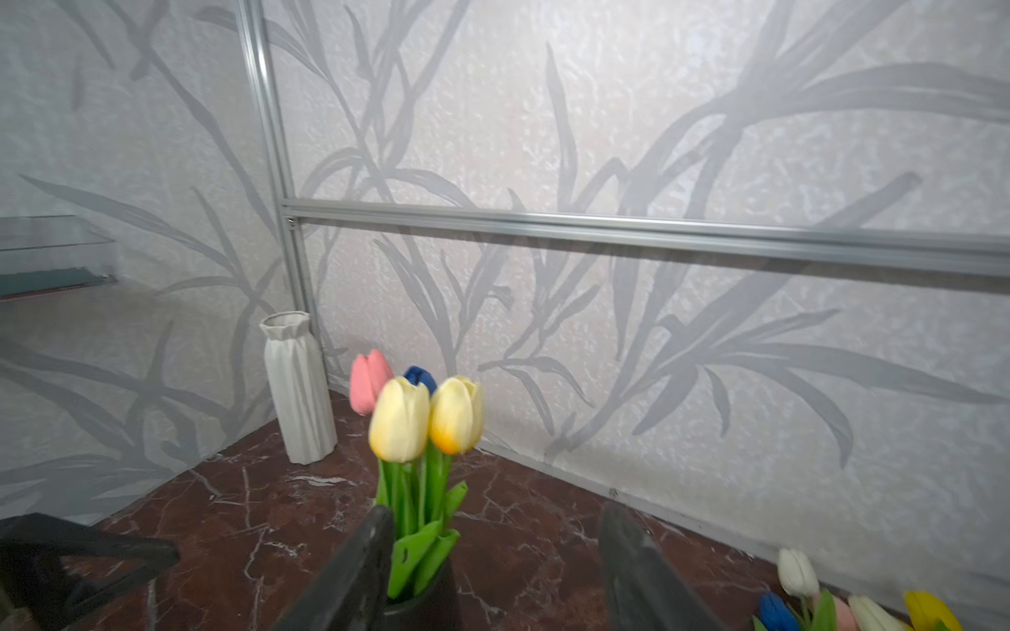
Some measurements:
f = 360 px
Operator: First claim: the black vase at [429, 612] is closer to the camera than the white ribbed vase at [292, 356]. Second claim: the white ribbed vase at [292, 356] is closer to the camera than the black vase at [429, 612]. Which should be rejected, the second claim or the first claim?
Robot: the second claim
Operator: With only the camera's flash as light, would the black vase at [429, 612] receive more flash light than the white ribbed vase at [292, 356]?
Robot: yes
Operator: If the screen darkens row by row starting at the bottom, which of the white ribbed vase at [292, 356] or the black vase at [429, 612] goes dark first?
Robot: the black vase
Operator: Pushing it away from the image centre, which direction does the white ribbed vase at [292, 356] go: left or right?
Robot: left
